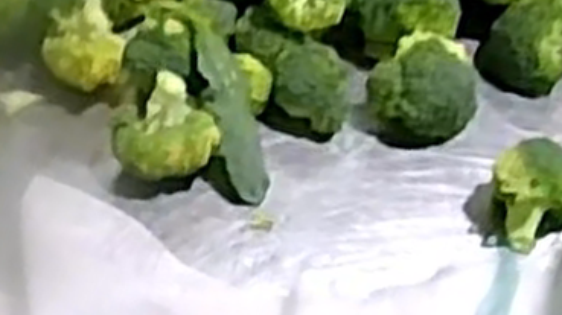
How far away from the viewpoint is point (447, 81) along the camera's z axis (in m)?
0.653

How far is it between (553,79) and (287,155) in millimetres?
162

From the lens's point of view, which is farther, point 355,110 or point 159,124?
point 355,110

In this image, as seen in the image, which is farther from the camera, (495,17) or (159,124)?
(495,17)

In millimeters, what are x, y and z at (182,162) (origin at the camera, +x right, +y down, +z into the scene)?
(-52, 2, 621)

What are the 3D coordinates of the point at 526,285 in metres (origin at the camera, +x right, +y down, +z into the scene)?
(0.127, 0.067, 0.635)

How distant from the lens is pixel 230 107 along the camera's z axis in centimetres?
63.8

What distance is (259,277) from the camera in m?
0.615

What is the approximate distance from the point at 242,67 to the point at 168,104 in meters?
0.051

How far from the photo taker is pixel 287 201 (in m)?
0.648

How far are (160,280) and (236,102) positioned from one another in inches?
4.62

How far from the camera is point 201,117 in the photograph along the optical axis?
628 millimetres

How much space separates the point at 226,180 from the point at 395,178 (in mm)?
95

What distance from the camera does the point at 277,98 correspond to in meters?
0.666

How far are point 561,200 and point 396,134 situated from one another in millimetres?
101

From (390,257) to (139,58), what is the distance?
0.175 m

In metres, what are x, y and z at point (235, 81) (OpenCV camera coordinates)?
(-0.025, -0.041, 0.644)

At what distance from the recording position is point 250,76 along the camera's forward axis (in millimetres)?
655

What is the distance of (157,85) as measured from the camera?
626mm

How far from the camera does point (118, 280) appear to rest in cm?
56.3
